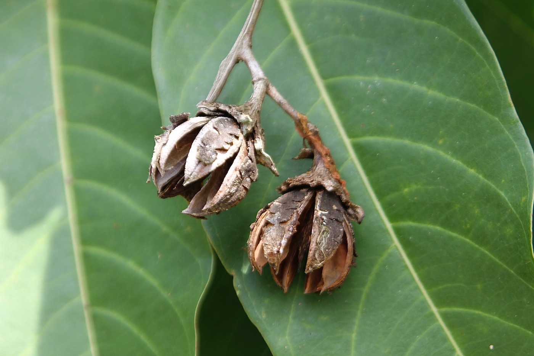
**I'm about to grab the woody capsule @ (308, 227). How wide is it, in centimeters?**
Roughly 1.7 cm.

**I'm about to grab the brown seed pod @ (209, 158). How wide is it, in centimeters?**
Roughly 1.7 cm.

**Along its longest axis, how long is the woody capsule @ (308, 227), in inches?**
Looks like 1.1 in.

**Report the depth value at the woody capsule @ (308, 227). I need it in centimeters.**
Around 10.9 cm.

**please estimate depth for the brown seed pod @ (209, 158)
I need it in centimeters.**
10.1 cm from the camera.

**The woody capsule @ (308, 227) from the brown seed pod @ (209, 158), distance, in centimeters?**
Approximately 2.1 cm.

